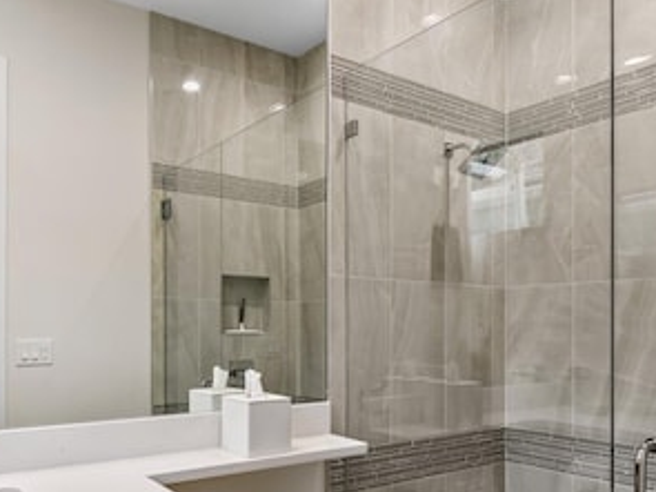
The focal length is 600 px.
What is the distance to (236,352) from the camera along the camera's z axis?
1747mm

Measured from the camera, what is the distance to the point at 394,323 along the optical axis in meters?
2.00

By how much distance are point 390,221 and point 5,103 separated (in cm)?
119

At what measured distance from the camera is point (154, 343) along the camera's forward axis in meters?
1.56

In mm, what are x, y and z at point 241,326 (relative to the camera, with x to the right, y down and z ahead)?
(-268, 246, 1774)

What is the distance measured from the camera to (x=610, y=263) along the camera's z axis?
2070 millimetres

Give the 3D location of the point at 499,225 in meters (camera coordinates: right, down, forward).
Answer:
(0.58, -0.05, 2.23)

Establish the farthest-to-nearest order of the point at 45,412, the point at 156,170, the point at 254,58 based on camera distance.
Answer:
1. the point at 254,58
2. the point at 156,170
3. the point at 45,412

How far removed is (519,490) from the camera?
2156 millimetres

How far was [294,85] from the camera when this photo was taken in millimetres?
1971

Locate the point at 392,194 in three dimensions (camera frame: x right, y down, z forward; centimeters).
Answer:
(20, -15, 204)

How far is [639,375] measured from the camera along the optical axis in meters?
1.98

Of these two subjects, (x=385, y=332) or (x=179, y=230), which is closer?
(x=179, y=230)

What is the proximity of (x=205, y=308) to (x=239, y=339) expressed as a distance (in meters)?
0.15

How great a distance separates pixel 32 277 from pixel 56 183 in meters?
0.24

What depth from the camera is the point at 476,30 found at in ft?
7.57

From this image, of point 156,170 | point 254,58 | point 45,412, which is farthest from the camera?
point 254,58

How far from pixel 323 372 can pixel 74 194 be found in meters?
0.91

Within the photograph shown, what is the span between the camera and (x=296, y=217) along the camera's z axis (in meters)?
1.93

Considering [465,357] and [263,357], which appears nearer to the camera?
[263,357]

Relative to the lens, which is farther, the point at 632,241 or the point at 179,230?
the point at 632,241

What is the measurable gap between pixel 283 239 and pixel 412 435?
0.78 meters

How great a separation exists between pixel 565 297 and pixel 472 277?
0.32 m
